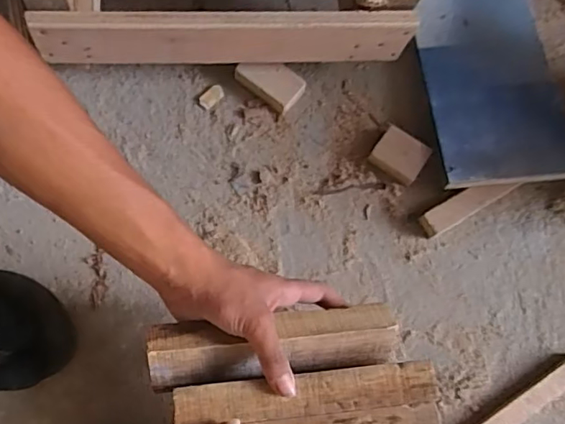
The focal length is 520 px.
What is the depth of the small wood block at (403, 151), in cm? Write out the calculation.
Opposite edges: (378, 140), (422, 169)
Real size ≈ 5.6 cm
Size in pixels = √((422 − 378)² + (169 − 140)²) = 53 px
Depth = focal length × real size ÷ size in pixels = 520 × 5.6 ÷ 53 = 54.9 cm
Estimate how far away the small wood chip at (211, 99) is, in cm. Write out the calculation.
Opposite edges: (200, 106), (222, 87)
Real size ≈ 3.2 cm
Size in pixels = √((222 − 200)² + (106 − 87)²) = 29 px
Depth = focal length × real size ÷ size in pixels = 520 × 3.2 ÷ 29 = 57.4 cm
